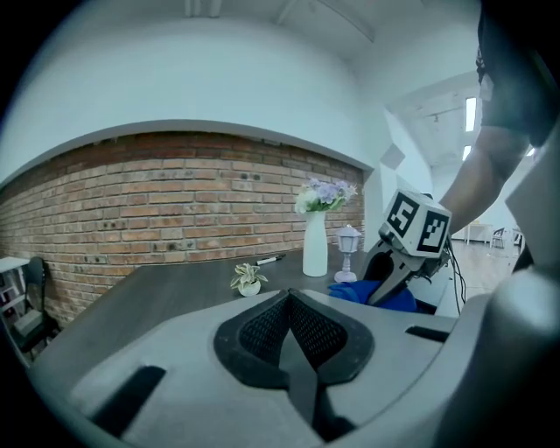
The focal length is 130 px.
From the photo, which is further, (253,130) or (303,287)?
(253,130)

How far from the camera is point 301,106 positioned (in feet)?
2.212

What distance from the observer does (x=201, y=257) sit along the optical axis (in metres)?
0.603

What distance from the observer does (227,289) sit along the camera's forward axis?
37.3 cm

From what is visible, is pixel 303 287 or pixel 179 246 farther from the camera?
pixel 179 246

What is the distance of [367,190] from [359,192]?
4.20 inches

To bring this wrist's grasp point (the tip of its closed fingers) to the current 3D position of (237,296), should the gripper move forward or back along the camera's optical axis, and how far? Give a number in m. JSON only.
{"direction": "forward", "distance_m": 0.228}

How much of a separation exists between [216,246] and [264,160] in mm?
555

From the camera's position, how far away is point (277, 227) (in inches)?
30.97

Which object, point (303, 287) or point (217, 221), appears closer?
point (303, 287)

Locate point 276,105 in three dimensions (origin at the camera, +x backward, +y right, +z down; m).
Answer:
(-0.601, -0.044, -0.677)

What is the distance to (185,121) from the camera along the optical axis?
429 mm

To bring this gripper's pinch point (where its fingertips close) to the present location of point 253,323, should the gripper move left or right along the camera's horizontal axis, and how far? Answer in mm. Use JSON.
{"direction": "left", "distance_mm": 26}

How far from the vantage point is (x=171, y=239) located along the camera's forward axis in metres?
0.535

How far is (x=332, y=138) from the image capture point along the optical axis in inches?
31.27

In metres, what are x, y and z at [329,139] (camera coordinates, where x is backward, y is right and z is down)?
(-0.779, 0.309, -0.575)

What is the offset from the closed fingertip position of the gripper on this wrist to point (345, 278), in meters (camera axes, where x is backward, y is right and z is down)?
(-0.278, 0.191, 0.123)

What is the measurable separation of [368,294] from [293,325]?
171 mm

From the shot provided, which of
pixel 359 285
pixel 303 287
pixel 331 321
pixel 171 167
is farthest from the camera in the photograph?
pixel 171 167

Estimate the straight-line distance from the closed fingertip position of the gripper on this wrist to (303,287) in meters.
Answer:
0.316

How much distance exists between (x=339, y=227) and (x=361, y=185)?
0.536m

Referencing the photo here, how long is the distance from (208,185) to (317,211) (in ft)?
1.801

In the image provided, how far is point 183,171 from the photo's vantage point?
1.798 ft

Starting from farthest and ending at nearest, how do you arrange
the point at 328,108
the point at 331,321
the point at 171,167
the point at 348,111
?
the point at 348,111 → the point at 328,108 → the point at 171,167 → the point at 331,321

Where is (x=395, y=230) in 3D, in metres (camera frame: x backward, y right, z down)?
(-0.159, 0.162, 0.009)

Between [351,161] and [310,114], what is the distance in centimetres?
49.4

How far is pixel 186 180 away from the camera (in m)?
0.560
